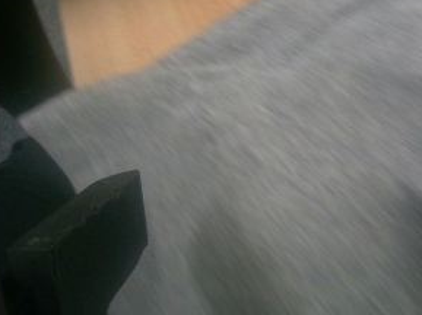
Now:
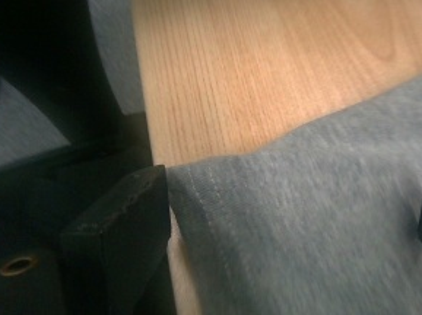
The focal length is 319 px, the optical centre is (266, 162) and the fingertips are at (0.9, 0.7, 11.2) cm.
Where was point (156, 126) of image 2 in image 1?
[80, 76]
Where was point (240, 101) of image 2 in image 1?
[139, 42]
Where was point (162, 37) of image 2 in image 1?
[80, 10]
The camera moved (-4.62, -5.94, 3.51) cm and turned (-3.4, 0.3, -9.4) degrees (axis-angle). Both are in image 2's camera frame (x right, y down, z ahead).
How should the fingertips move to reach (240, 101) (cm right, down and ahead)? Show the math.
Same point in image 1: (139, 42)
Lens distortion: small
Without the rotation = (139, 42) rotated by (3.4, -0.3, 9.4) degrees = (157, 0)
Parallax in y = 0 - 101 = -101 px
Pixels from centre = 0 - 162 = -162 px
Depth = (focal length · move down - pixels from centre · move ahead) / parallax = (319 · (-5.94) - (-162) · 3.51) / (-101) = (-1894.86 - (-568.62)) / (-101) = -1326.24 / (-101) = 13.1 cm
Right of the camera = (x - centre x) · depth / focal length = (240 - 266) · 13.1 / 319 = -1.1 cm
Down from the camera = (y - centre y) · depth / focal length = (101 - 162) · 13.1 / 319 = -2.5 cm
From the fingertips = (right, down, depth) - fingertips = (-1.1, -2.5, 13.1) - (0.9, 0.7, 11.2) = (-2.0, -3.2, 1.9) cm
Is that point where the fingertips would close? no
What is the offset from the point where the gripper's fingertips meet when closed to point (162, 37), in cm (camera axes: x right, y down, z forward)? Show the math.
Same point in image 1: (80, 10)
Lens distortion: small
Without the rotation = (80, 10) rotated by (3.4, -0.3, 9.4) degrees = (101, -44)
Parallax in y = -44 - 37 = -81 px
Pixels from centre = -44 - 162 = -206 px
Depth = (focal length · move down - pixels from centre · move ahead) / parallax = (319 · (-5.94) - (-206) · 3.51) / (-81) = (-1894.86 - (-723.06)) / (-81) = -1171.8 / (-81) = 14.5 cm
Right of the camera = (x - centre x) · depth / focal length = (162 - 266) · 14.5 / 319 = -4.7 cm
Down from the camera = (y - centre y) · depth / focal length = (37 - 162) · 14.5 / 319 = -5.7 cm
From the fingertips = (right, down, depth) - fingertips = (-4.7, -5.7, 14.5) - (0.9, 0.7, 11.2) = (-5.6, -6.4, 3.3) cm
Is that point where the fingertips would close? no
